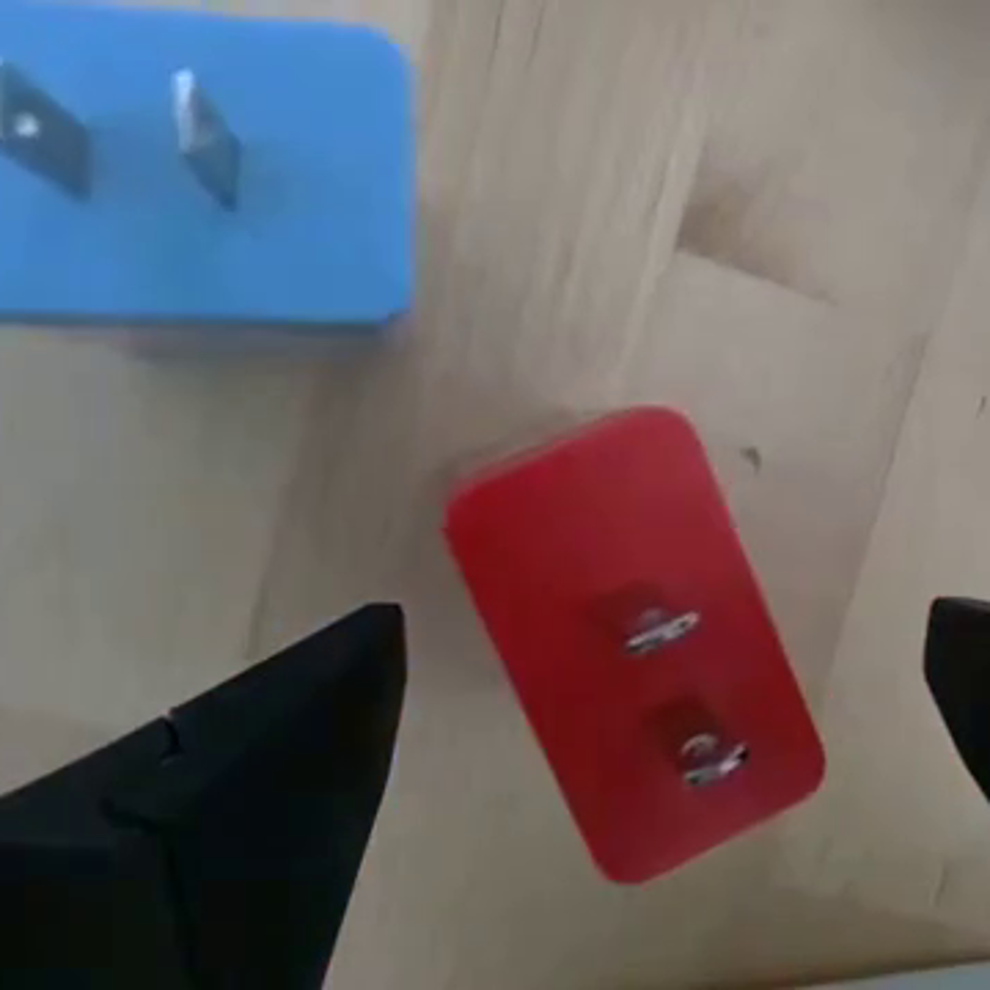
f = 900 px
up/down in my cam frame to face the blue block at pixel (1,248)
Answer in a sentence.
Answer:
In the wrist camera frame, the gripper points at the blue block at pixel (1,248) by going up.
What's the lateral misalignment of the blue block at pixel (1,248) relative to the jaws? Answer in a sentence.
Answer:
The horizontal offset in the image from the tool tip to the blue block at pixel (1,248) is 6.1 cm to the left.
What's the lateral misalignment of the red block at pixel (587,526) relative to the jaws? Answer in a sentence.
Answer:
Taken left-right from the claw, the red block at pixel (587,526) is located 1.1 cm to the left.
